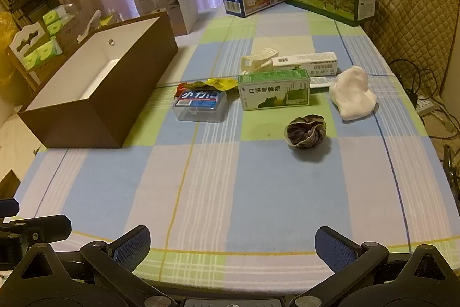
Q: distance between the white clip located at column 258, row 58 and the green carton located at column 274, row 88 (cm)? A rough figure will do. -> Roughly 10 cm.
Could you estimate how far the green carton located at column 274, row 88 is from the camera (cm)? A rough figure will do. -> Depth: 39 cm.
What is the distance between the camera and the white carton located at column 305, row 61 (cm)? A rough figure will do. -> Its depth is about 43 cm.
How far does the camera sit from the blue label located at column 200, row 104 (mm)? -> Around 411 mm.
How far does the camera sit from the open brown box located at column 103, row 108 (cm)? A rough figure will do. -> That's 37 cm.
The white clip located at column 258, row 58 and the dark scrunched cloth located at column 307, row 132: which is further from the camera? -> The white clip is more distant.
